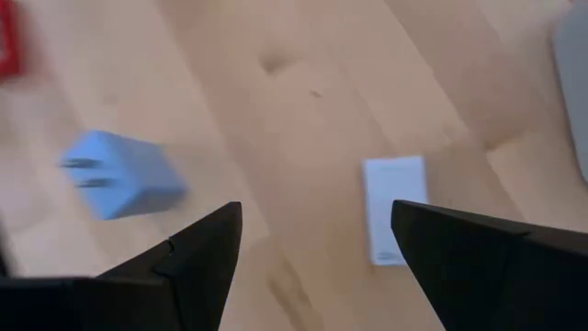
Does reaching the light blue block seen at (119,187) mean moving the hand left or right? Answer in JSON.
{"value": "left"}

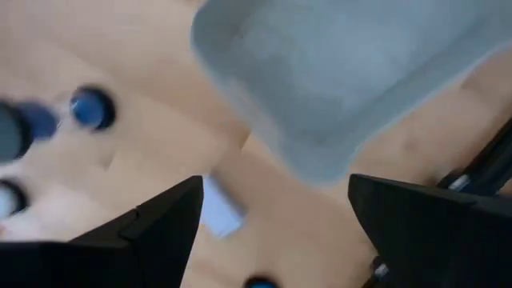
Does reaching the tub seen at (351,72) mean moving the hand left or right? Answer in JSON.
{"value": "right"}

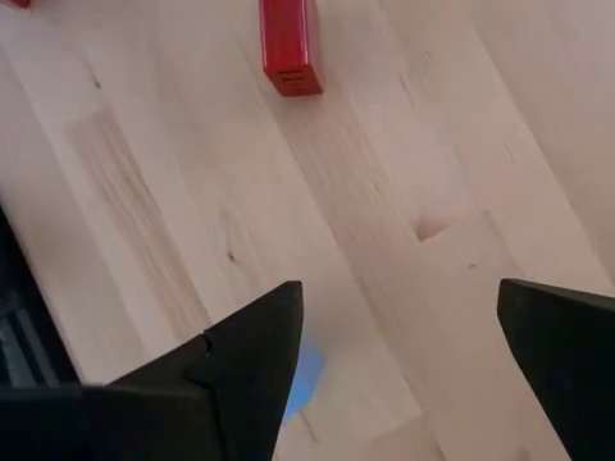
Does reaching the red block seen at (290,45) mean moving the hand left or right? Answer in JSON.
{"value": "left"}

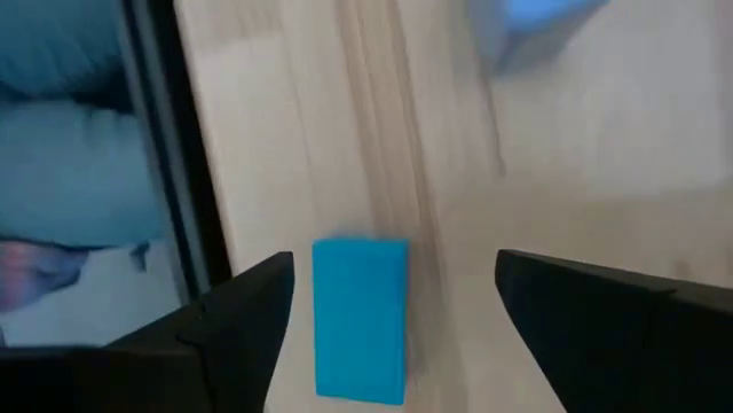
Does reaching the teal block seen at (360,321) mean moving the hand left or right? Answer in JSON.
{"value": "left"}

